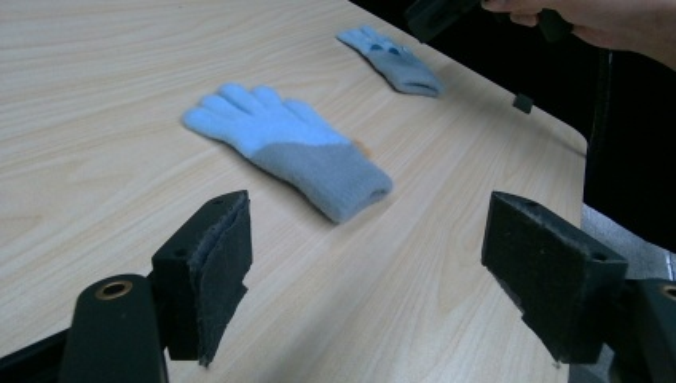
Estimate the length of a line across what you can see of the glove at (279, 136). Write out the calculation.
Actual size: about 13.2 cm
Edges: (214, 94), (378, 200)
Apparent size = sqrt((378 - 214)^2 + (200 - 94)^2) = 195 px
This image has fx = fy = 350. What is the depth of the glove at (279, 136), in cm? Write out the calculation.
Depth = focal length * actual size / apparent size = 350 * 13.2 / 195 = 23.7 cm
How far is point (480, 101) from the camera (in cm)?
38.2
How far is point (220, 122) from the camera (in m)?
0.216
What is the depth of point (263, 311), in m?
0.150
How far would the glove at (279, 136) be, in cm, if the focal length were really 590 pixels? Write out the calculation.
Depth = focal length * actual size / apparent size = 590 * 13.2 / 195 = 39.9 cm
